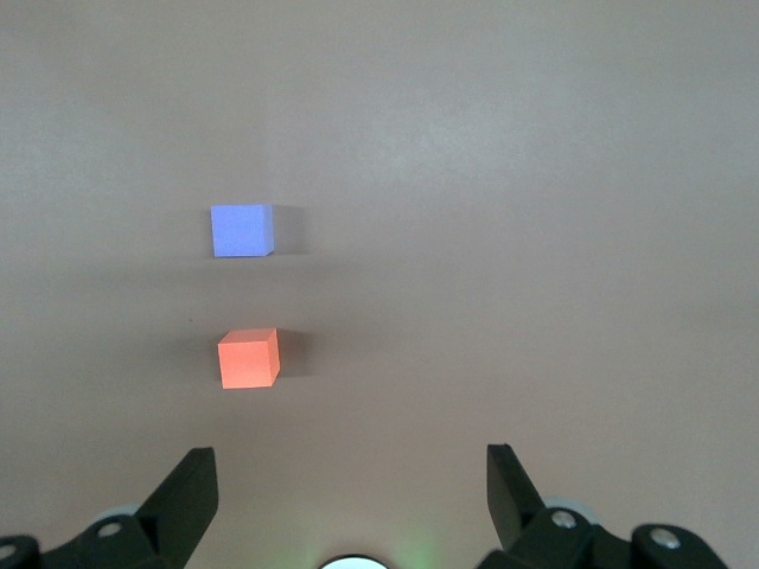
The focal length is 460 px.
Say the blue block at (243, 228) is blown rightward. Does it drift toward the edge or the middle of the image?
the middle
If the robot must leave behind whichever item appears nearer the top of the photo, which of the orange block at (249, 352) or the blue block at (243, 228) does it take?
the orange block
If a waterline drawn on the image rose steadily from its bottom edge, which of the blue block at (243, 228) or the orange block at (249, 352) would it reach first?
the orange block
